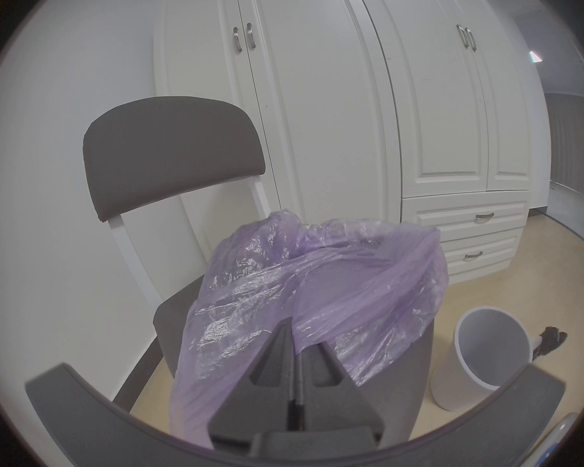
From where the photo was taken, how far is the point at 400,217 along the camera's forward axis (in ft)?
1.679

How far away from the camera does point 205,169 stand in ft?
1.004

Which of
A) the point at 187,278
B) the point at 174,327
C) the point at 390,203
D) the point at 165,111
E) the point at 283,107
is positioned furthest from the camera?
the point at 187,278

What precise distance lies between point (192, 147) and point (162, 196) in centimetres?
11.0

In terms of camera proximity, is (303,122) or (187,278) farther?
(187,278)

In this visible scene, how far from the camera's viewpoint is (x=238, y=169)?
368mm

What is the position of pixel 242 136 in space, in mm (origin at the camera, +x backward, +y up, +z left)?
(-367, 234, 121)

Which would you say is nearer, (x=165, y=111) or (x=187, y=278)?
(x=165, y=111)

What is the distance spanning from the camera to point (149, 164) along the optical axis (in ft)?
0.722

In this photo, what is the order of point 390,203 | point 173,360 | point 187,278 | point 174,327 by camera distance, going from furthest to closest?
1. point 187,278
2. point 390,203
3. point 174,327
4. point 173,360

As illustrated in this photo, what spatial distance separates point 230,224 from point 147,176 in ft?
1.291

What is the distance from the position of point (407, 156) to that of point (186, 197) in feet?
2.576

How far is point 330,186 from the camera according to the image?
1.658 feet

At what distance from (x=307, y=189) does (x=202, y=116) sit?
1.144ft

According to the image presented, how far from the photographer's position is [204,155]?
30.1cm

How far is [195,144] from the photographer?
0.282 m

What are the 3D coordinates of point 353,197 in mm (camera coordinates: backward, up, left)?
(-508, 113, -192)

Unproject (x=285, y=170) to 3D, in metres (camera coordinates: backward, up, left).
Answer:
(-0.503, 0.196, 0.020)

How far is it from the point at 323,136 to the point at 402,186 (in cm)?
29.1

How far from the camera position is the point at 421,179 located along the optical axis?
44.4cm

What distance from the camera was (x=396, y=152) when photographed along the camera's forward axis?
1.399 feet

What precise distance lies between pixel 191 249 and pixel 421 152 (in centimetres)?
104.4

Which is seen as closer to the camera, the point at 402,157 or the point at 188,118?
the point at 188,118
